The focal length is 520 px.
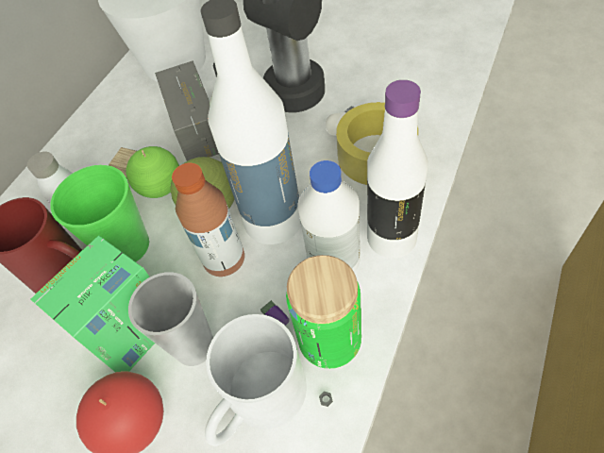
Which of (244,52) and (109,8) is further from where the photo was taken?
(109,8)

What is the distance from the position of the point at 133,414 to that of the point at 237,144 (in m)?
0.269

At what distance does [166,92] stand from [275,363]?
1.332ft

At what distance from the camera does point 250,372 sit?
1.832 feet

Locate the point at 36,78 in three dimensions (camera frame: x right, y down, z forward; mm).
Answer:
(-464, -258, 916)

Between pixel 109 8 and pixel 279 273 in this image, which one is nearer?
pixel 279 273

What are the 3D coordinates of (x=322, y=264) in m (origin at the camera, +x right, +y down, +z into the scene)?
(0.019, 0.035, 0.478)

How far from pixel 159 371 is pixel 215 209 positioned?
19.2 centimetres

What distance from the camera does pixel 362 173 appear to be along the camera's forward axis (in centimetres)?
67.1

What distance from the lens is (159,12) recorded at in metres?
0.724

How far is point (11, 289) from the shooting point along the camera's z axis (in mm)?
653

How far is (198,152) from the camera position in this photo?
72.8cm

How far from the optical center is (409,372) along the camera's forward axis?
129.9cm

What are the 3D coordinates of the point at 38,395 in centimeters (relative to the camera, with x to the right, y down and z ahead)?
(-28.8, 18.5, 57.2)

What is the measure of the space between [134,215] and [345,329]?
0.946 ft

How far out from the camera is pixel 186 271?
0.642 m

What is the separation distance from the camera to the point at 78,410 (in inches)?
19.44

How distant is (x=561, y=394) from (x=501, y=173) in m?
0.763

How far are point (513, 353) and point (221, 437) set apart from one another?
39.96 inches

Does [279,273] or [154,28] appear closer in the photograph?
[279,273]

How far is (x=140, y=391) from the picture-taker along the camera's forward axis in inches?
19.58

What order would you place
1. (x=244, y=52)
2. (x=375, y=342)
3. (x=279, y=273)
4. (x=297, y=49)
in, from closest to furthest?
(x=244, y=52)
(x=375, y=342)
(x=279, y=273)
(x=297, y=49)

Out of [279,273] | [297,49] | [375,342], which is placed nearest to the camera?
[375,342]
